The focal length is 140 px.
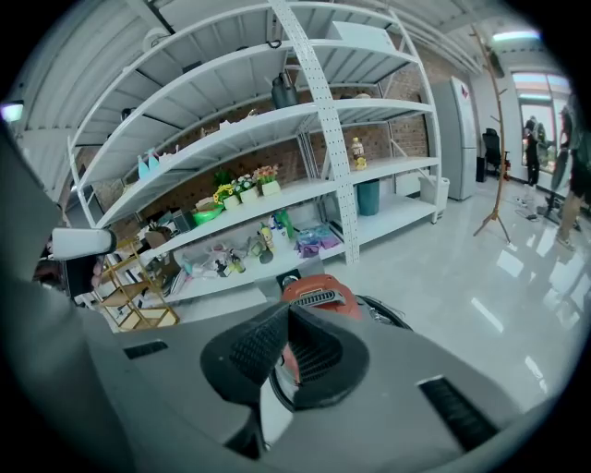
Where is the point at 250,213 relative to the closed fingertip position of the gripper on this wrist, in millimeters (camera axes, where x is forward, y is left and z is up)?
(630, 210, 173)

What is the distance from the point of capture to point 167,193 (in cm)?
117.0

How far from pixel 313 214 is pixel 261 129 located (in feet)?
3.068

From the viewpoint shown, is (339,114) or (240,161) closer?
(339,114)

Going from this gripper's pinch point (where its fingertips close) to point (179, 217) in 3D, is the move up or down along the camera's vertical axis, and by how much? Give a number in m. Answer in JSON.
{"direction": "up", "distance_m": 0.164}

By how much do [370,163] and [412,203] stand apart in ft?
1.966

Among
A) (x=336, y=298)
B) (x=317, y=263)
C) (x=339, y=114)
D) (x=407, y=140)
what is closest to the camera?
(x=336, y=298)

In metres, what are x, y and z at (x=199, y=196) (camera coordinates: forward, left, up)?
(1.240, 0.917, 0.402)

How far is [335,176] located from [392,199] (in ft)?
3.416

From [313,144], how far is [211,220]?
1.110 m

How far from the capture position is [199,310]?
38.27 inches

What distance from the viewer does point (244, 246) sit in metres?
1.404

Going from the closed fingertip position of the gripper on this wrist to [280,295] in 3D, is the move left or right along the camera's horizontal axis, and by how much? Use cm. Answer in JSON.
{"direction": "left", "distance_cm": 3.4}

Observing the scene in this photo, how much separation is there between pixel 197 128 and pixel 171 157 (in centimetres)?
75.5

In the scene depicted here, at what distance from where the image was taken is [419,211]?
3.124ft

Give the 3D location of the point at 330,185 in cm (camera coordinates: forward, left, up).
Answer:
(72.4, -21.6, 27.9)

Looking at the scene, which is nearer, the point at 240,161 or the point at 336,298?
the point at 336,298

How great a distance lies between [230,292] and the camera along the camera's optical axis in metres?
1.086

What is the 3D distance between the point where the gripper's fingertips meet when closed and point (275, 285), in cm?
43.3

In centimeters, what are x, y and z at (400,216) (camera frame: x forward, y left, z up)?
(98.1, -91.2, 16.1)

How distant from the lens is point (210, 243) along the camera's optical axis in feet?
4.683

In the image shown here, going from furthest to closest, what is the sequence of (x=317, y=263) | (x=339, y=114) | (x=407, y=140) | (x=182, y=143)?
(x=407, y=140) → (x=182, y=143) → (x=339, y=114) → (x=317, y=263)

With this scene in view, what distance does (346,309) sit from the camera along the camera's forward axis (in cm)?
29.4

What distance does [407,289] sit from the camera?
25.56 inches

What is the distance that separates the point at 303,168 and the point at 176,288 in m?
1.581

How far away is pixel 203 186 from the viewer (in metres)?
1.207
